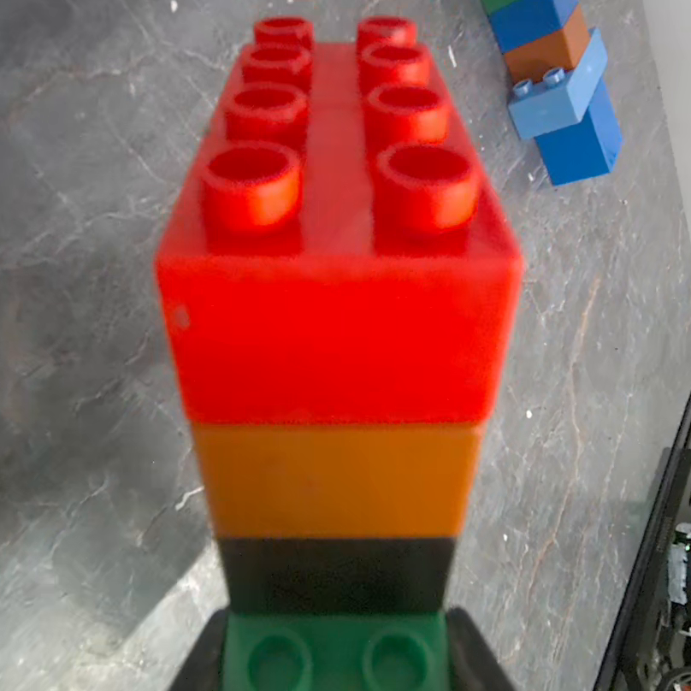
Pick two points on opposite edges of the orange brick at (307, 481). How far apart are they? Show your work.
Real span ≈ 3.0 cm
Edges: (203, 481), (472, 481)
Apparent span = 472 - 203 = 269 px
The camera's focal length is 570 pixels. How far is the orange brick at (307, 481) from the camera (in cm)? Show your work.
Distance = focal length * real span / apparent span = 570 * 3.0 / 269 = 6.4 cm
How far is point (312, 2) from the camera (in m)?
0.197
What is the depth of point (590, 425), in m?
0.343
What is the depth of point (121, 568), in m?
0.136
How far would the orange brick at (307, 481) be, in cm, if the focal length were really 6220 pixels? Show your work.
Distance = focal length * real span / apparent span = 6220 * 3.0 / 269 = 69.4 cm
